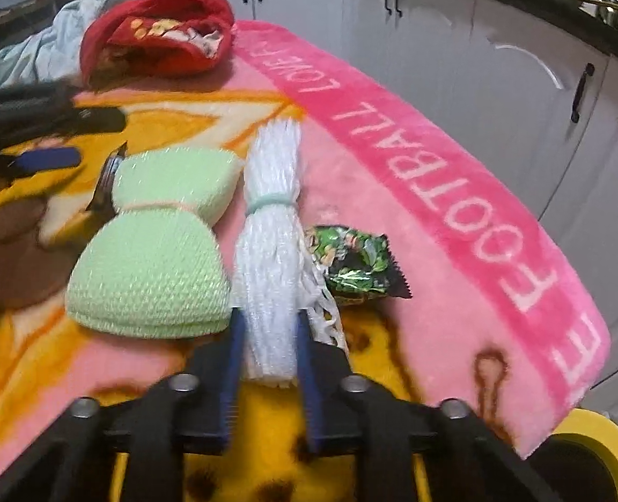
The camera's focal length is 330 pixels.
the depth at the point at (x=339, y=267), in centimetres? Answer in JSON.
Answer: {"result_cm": 15.1}
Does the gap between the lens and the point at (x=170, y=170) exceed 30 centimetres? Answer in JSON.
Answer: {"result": false}
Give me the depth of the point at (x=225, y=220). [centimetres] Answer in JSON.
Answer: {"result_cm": 19.3}
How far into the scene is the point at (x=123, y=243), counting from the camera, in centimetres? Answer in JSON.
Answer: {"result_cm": 13.6}
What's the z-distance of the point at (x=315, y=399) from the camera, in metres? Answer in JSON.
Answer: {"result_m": 0.079}
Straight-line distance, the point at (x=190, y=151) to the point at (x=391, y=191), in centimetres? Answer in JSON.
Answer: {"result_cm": 13.4}
